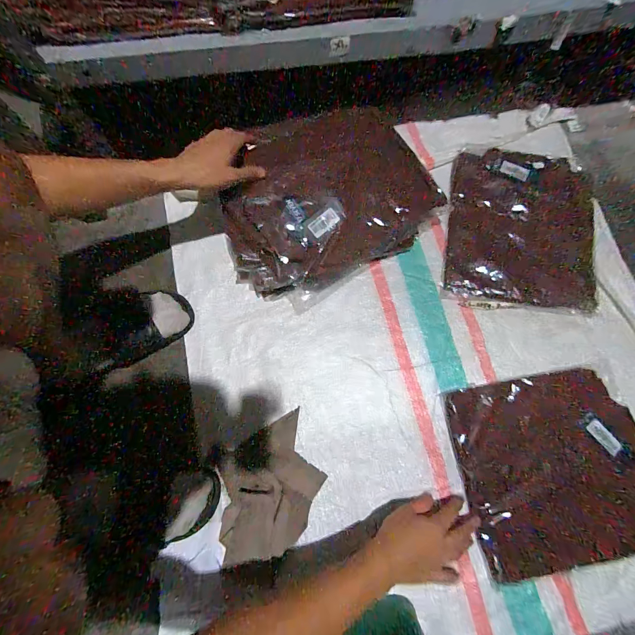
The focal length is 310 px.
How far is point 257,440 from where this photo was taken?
49.3 centimetres

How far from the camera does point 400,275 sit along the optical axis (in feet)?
1.874

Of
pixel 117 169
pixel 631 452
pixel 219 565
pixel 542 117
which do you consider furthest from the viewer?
pixel 542 117

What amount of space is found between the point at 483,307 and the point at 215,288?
0.477m

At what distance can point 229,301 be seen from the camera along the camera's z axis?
560mm

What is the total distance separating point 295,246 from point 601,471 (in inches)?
22.77

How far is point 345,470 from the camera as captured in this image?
1.600ft

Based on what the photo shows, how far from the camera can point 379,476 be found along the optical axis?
485 mm

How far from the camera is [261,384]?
52.4cm

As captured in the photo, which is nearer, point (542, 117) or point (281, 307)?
point (281, 307)

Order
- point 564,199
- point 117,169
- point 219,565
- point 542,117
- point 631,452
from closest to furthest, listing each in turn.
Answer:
point 117,169
point 219,565
point 631,452
point 564,199
point 542,117

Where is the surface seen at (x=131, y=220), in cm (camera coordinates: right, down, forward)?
(-34.2, -17.8, 57.8)

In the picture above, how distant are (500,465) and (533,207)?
1.508 feet

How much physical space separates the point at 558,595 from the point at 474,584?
11.2cm

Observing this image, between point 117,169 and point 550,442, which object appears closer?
point 117,169

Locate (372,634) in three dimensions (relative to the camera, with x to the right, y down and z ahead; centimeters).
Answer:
(6.5, 37.5, 37.2)

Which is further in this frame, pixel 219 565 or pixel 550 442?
pixel 550 442

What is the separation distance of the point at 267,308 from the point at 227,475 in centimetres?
27.1

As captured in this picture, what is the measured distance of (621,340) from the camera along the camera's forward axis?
0.552 m

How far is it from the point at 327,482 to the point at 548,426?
35.9 centimetres

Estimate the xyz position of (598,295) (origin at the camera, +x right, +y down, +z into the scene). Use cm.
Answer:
(50.3, -4.0, 56.2)

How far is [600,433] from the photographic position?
19.49 inches

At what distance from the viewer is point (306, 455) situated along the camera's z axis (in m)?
0.488
